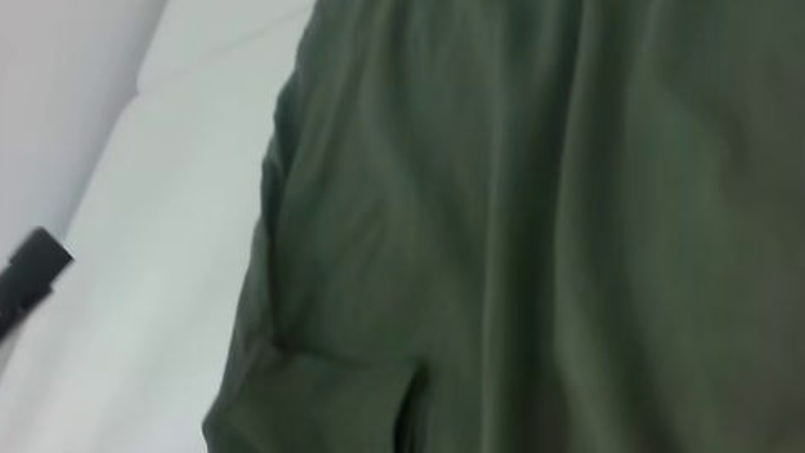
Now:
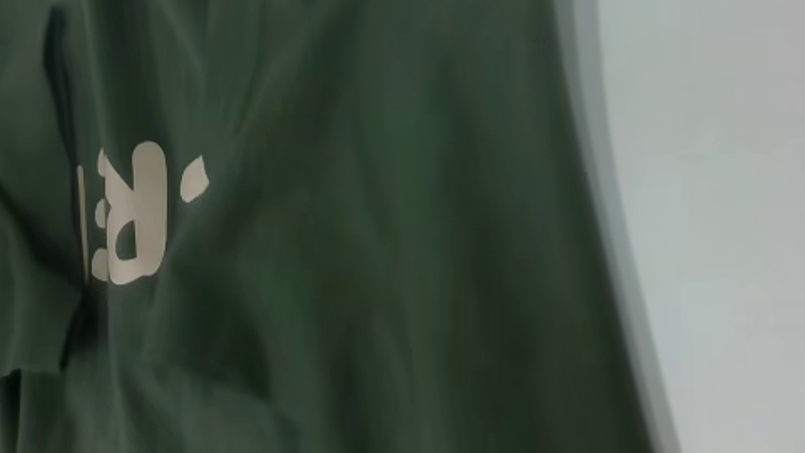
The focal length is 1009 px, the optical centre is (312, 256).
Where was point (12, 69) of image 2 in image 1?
[342, 398]
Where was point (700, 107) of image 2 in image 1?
out of view
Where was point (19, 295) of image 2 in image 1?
out of view
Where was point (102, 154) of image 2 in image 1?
out of view
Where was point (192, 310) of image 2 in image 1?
out of view
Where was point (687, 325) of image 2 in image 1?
out of view
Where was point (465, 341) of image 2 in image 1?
out of view
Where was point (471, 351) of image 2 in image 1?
out of view
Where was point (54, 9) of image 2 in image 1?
[421, 365]
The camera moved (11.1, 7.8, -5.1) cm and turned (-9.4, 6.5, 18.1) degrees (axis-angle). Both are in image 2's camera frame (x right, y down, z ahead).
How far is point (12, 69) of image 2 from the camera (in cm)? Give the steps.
Same point in image 1: (342, 398)
Lens distortion: small
Without the rotation = (342, 398) rotated by (9.4, -6.5, -18.1) degrees = (246, 236)
Shift in x = 246 - 12 = 234 px
Pixels from centre = 246 - 312 = -66 px
Depth = (focal length * move right - pixels from centre * move ahead) / shift = (1009 * 11.1 - (-66) * (-5.1)) / 234 = (11199.9 - 336.6) / 234 = 10863.3 / 234 = 46.4 cm
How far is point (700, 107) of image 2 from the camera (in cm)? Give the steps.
Same point in image 1: out of view, so can't triangulate
Depth ≈ 20.3 cm
